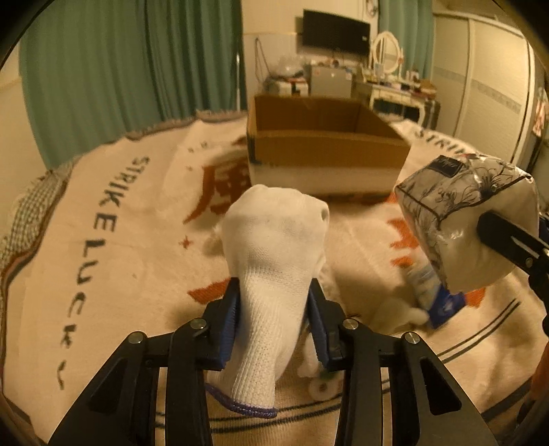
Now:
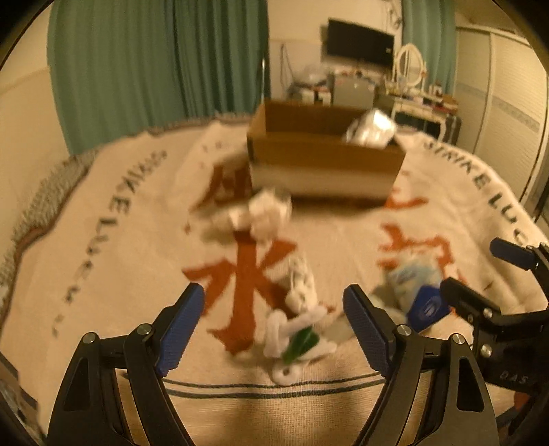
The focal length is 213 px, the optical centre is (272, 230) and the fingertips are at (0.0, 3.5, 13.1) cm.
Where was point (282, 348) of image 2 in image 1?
[315, 364]
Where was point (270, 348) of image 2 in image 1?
[304, 367]
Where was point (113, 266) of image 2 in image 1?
[109, 295]
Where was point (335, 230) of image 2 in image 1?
[345, 231]
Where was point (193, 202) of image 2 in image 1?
[187, 211]
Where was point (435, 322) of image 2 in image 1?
[452, 316]
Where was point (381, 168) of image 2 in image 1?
[387, 162]
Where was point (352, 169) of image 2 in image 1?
[358, 164]
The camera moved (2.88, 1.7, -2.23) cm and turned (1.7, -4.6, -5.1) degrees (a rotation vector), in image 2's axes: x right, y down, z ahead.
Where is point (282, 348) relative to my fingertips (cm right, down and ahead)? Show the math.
Match in image 1: (315, 364)
Lens distortion: too large to triangulate
Depth ≈ 14.8 cm
Right of the camera ≈ 0.8 cm
Down from the camera ≈ 9.2 cm
From the fingertips = (right, down, depth) - fingertips = (0.8, 9.2, 14.8) - (0.0, 3.5, 13.1) = (0.8, 5.7, 1.7) cm
Between the fingers? no
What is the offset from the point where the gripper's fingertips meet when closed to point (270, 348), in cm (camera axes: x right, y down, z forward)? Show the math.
Match in image 1: (304, 367)
Lens distortion: too large to triangulate
Depth ≈ 14.7 cm
Right of the camera ≈ -0.1 cm
Down from the camera ≈ 9.2 cm
From the fingertips = (right, down, depth) - fingertips = (-0.1, 9.2, 14.7) - (0.0, 3.5, 13.1) = (-0.1, 5.7, 1.6) cm
Between the fingers? no
